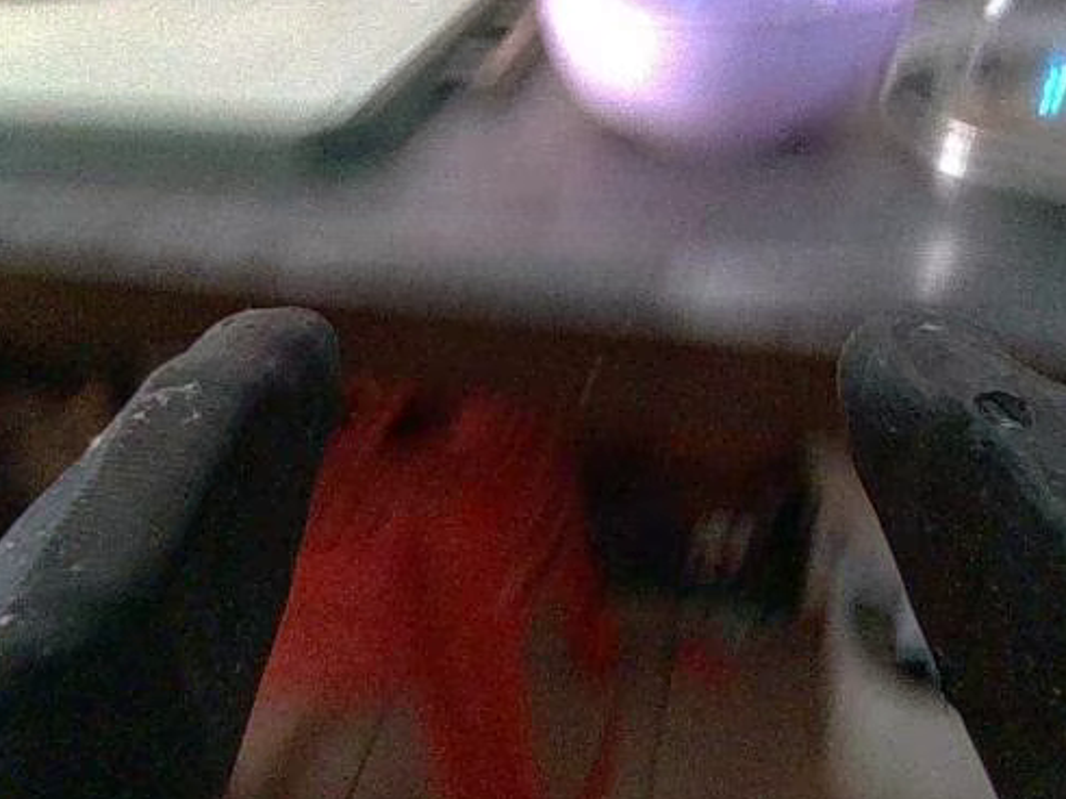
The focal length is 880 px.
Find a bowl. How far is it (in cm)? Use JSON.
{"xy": [702, 37], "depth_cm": 27.5}
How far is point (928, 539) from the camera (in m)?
0.081
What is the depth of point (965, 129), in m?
0.319
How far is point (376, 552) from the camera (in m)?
0.523
